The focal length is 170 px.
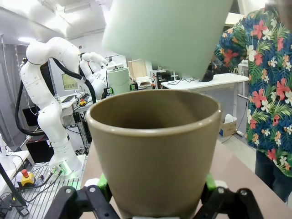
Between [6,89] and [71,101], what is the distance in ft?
7.500

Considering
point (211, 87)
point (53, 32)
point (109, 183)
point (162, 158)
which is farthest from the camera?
point (53, 32)

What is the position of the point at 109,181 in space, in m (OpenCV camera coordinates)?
(-0.021, 0.037, 0.086)

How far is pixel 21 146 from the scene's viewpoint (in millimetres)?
3096

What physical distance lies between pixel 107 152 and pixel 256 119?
2.044 ft

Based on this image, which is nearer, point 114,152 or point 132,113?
point 114,152

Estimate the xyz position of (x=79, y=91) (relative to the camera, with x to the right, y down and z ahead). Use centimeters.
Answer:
(-130.6, -50.1, 302.7)

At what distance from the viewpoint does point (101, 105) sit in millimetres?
101

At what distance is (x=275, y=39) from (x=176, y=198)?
21.98 inches

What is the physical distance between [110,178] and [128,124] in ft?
0.158

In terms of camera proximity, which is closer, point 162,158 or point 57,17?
point 162,158

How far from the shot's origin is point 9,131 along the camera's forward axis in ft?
9.575

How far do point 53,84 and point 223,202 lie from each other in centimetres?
374.6

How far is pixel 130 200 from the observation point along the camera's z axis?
8.1 centimetres

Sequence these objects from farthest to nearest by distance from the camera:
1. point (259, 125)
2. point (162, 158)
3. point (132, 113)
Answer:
point (259, 125) > point (132, 113) > point (162, 158)

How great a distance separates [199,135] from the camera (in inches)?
2.55

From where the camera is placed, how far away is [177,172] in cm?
6.9

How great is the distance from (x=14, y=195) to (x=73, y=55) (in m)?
0.696

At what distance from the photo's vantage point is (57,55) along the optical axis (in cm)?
69.8

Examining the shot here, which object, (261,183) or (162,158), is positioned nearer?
(162,158)

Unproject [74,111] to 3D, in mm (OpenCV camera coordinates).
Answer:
(-1045, -72, 2234)

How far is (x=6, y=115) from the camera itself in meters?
2.861

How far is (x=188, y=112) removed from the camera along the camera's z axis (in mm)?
114
